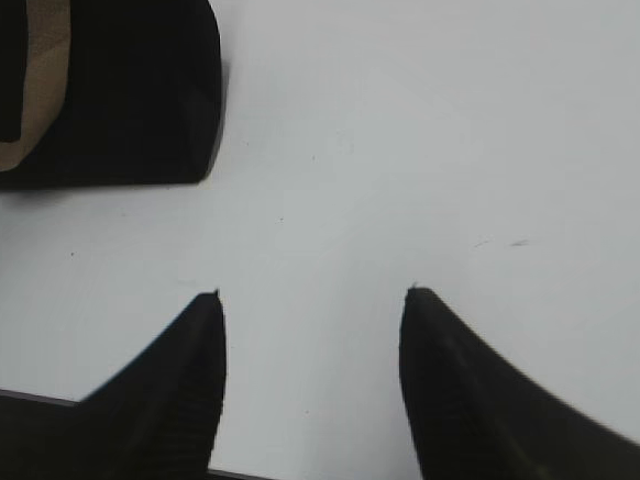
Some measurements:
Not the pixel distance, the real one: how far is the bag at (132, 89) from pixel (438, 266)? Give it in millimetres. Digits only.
235

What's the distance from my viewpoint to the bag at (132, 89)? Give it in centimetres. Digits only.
35.7

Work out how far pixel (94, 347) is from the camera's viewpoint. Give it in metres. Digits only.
0.345

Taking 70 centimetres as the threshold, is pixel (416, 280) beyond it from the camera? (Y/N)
N.

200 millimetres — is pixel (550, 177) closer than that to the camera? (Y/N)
N.

